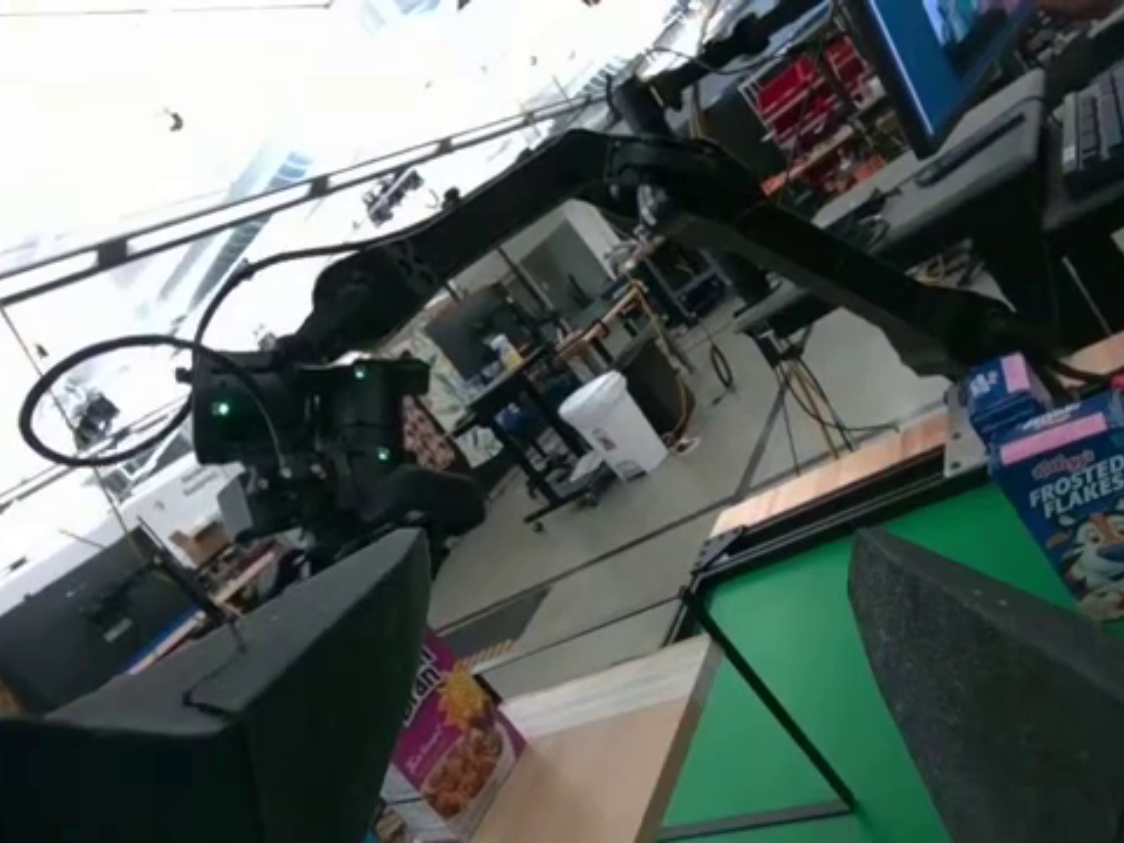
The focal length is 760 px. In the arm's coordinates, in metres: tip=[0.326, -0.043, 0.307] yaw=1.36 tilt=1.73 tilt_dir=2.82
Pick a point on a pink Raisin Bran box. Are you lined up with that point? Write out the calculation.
Pink Raisin Bran box: at (460, 745)
Spot straight below the gripper: below the picture
Offset right in the picture ≈ -0.186 m
Offset up in the picture ≈ 0.302 m
Picture right, in the arm's axes = (cos(yaw), sin(yaw)) = (cos(1.36), sin(1.36)) = (0.209, 0.978)
Picture up, in the arm's axes = (-sin(yaw), cos(yaw)) = (-0.978, 0.209)
Move = offset right * picture right + offset up * picture up = -0.186 * (0.209, 0.978) + 0.302 * (-0.978, 0.209) = (-0.334, -0.119) m
Target = tip + move = (0.326, -0.043) + (-0.334, -0.119) = (-0.008, -0.162) m
Distance to move = sqrt((-0.334)^2 + (-0.119)^2) = 0.355 m
Lined up (within 0.02 m)? 0.355 >= 0.02, so no
